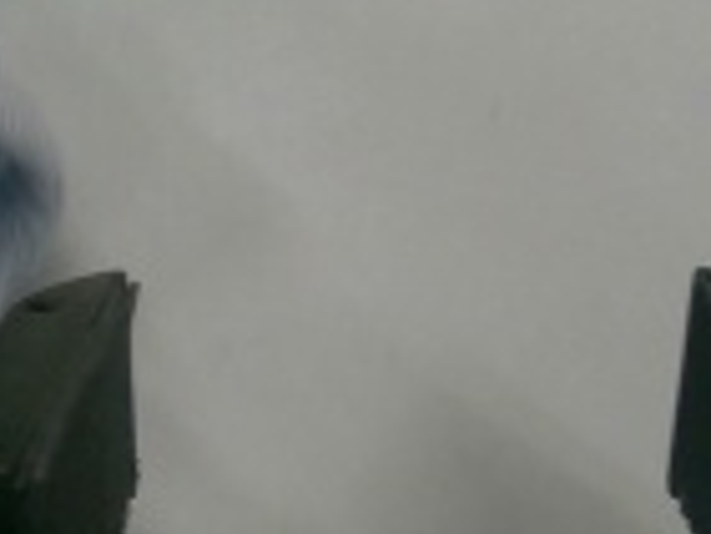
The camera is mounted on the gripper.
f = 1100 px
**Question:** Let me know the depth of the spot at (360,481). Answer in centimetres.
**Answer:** 14.0 centimetres.

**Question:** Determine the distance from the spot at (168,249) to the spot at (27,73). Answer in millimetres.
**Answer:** 41 millimetres.

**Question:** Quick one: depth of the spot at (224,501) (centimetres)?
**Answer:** 13.9 centimetres.

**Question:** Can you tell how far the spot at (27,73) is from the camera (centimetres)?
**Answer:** 17.3 centimetres.

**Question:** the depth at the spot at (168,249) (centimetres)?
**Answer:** 15.7 centimetres.

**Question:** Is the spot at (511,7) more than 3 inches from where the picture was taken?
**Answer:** Yes.

